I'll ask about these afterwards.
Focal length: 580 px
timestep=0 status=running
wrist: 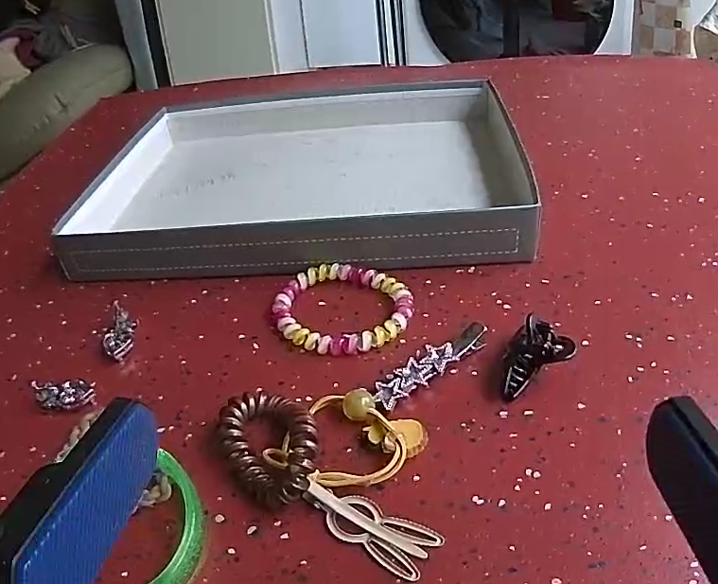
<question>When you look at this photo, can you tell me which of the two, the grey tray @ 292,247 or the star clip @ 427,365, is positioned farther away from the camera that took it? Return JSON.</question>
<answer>{"result": "grey tray"}</answer>
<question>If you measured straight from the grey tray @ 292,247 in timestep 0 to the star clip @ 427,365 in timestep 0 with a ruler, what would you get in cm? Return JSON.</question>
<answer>{"result_cm": 10.5}</answer>
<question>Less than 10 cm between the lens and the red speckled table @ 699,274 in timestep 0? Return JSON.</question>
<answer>{"result": false}</answer>
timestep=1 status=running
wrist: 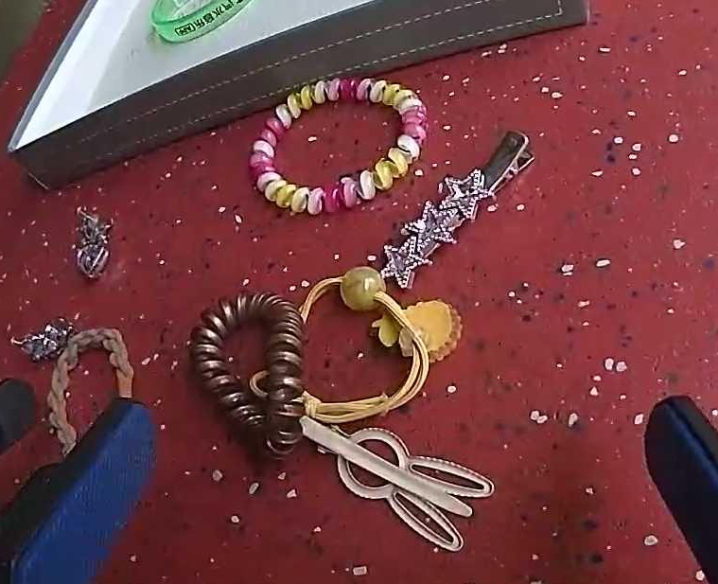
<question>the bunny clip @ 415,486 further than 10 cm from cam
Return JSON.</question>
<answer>{"result": true}</answer>
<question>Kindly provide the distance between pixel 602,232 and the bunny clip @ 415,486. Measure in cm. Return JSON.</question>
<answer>{"result_cm": 8.9}</answer>
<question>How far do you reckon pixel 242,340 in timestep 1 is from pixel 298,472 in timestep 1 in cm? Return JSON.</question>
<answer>{"result_cm": 5.1}</answer>
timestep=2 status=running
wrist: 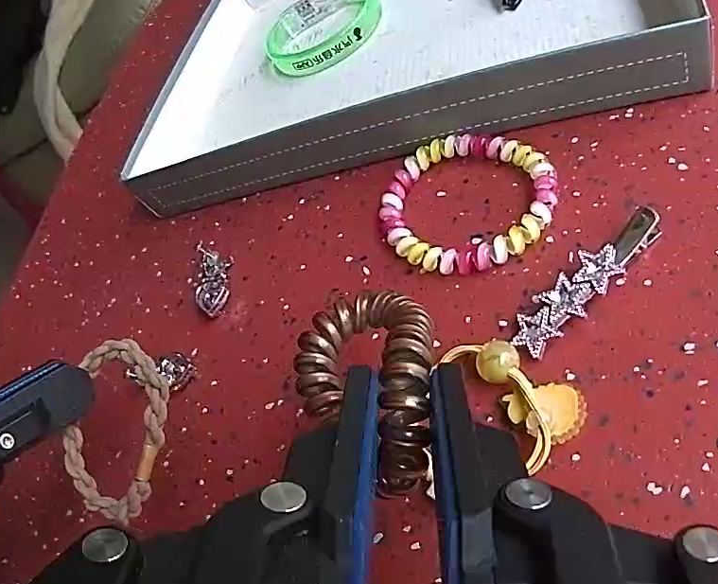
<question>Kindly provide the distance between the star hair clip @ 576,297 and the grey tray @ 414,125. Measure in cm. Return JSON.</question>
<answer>{"result_cm": 9.9}</answer>
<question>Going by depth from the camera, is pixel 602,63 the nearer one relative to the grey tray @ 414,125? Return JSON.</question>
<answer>{"result": true}</answer>
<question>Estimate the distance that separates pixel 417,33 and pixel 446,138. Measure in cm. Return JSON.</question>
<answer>{"result_cm": 9.5}</answer>
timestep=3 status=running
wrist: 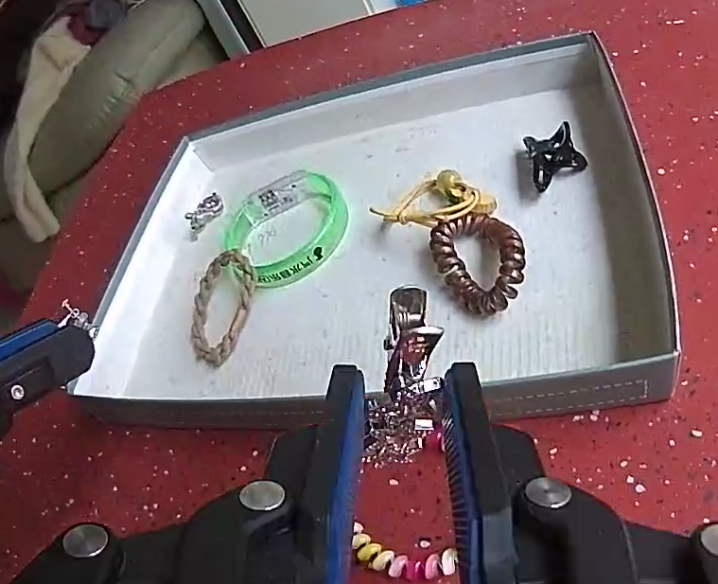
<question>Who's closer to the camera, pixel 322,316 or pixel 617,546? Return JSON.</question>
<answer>{"result": "pixel 617,546"}</answer>
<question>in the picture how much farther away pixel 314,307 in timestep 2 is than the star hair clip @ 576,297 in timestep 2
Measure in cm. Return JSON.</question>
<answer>{"result_cm": 6.0}</answer>
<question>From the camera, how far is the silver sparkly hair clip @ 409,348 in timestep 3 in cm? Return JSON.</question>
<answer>{"result_cm": 13.2}</answer>
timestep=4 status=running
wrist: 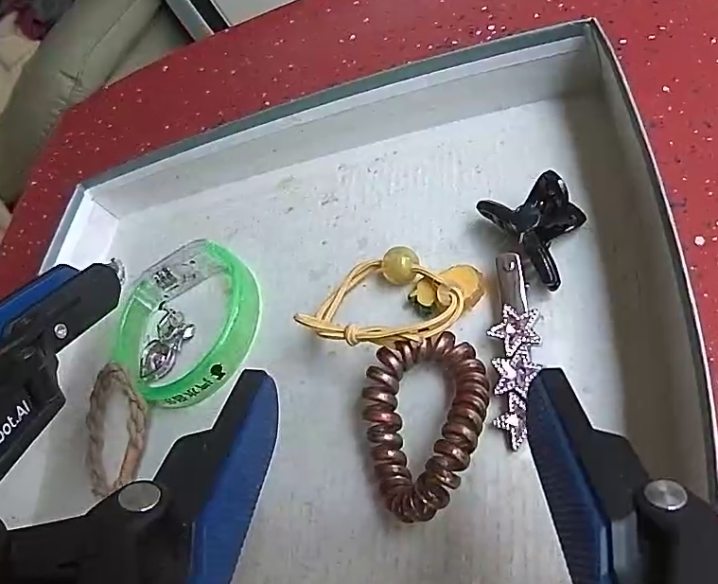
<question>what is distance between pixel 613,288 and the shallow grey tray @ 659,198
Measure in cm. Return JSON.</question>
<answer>{"result_cm": 3.7}</answer>
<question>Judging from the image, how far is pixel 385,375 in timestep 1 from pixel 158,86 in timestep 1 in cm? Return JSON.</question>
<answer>{"result_cm": 15.5}</answer>
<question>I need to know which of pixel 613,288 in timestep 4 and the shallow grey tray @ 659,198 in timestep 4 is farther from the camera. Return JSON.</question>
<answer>{"result": "pixel 613,288 in timestep 4"}</answer>
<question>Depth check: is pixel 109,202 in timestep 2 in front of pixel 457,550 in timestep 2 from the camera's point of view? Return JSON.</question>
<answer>{"result": false}</answer>
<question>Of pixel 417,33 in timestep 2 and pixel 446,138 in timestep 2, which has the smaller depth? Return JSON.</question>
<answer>{"result": "pixel 446,138 in timestep 2"}</answer>
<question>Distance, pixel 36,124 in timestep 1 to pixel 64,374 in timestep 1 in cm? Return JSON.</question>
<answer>{"result_cm": 16.0}</answer>
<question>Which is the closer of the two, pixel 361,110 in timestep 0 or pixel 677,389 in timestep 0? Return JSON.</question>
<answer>{"result": "pixel 677,389 in timestep 0"}</answer>
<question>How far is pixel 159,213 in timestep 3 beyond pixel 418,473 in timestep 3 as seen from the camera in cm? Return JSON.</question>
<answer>{"result_cm": 14.5}</answer>
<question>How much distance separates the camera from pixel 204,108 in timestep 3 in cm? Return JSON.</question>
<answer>{"result_cm": 50.5}</answer>
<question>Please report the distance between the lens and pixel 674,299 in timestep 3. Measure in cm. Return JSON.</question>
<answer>{"result_cm": 17.9}</answer>
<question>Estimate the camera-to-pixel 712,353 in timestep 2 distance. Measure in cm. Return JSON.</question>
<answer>{"result_cm": 14.8}</answer>
